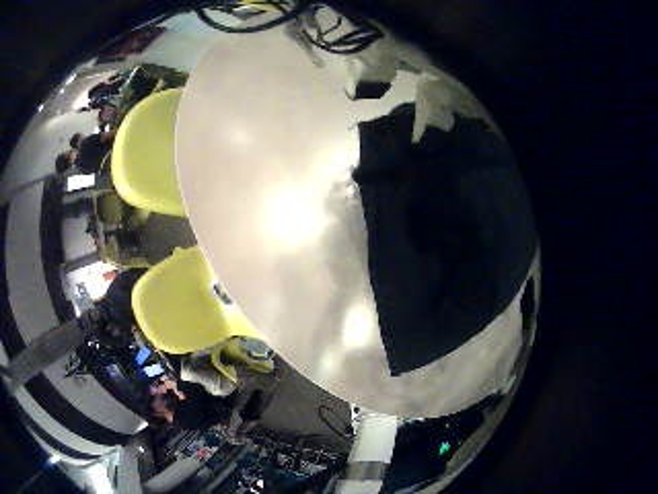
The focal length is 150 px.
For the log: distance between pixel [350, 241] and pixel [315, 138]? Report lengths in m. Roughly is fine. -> 0.10 m
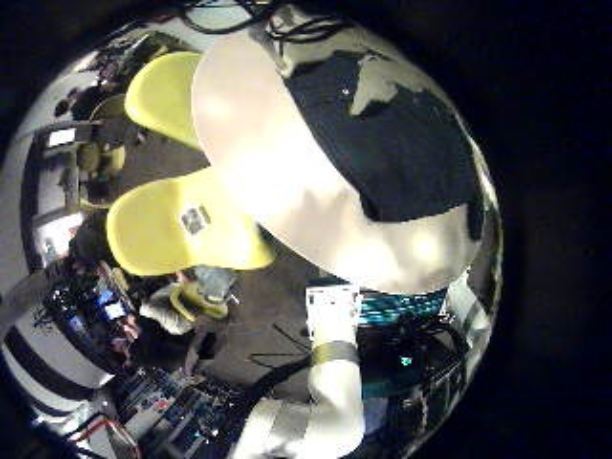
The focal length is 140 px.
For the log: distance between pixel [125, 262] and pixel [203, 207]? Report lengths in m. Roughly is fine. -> 0.46 m
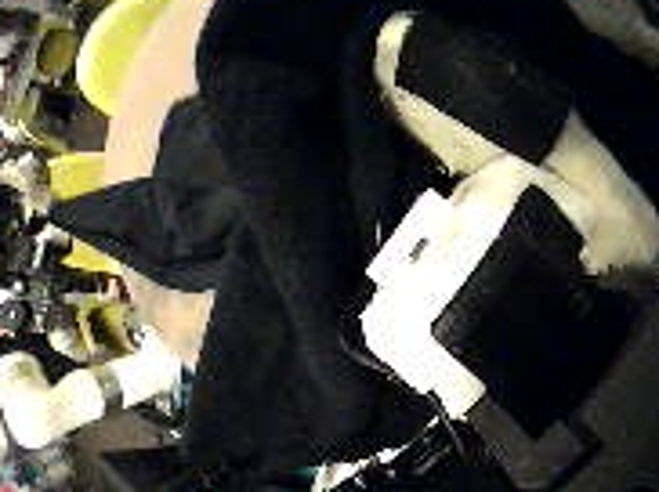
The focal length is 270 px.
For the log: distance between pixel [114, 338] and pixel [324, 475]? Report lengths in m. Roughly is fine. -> 1.75 m
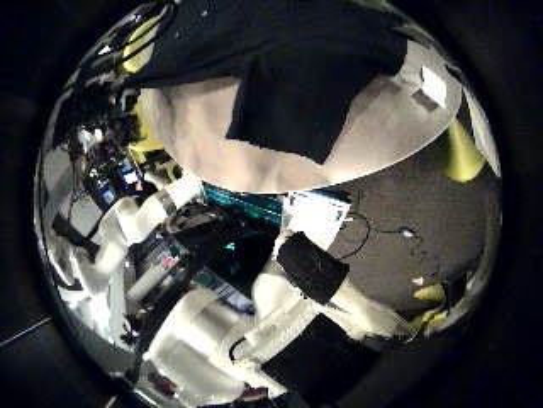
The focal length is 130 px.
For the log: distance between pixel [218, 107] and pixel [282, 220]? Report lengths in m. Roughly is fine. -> 0.28 m
